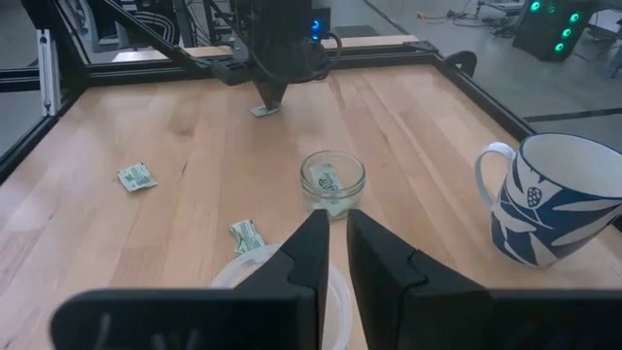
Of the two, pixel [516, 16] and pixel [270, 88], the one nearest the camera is pixel [270, 88].
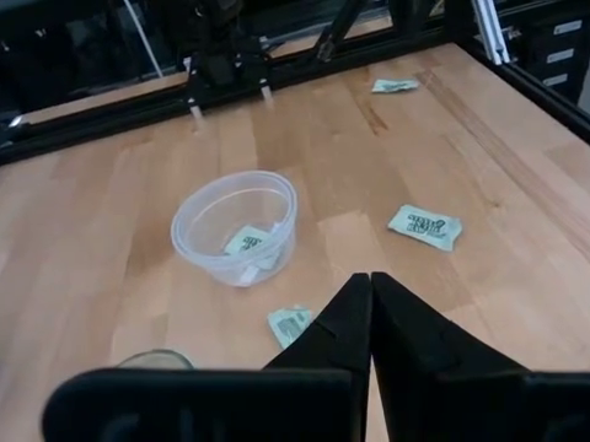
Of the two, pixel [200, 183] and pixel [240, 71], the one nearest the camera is pixel [200, 183].
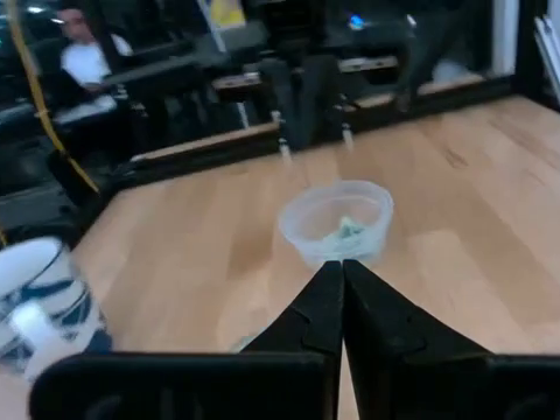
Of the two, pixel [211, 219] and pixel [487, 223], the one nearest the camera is pixel [487, 223].
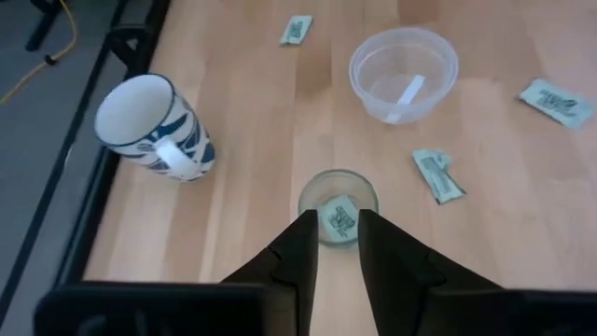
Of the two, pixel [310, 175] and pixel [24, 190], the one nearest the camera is pixel [310, 175].
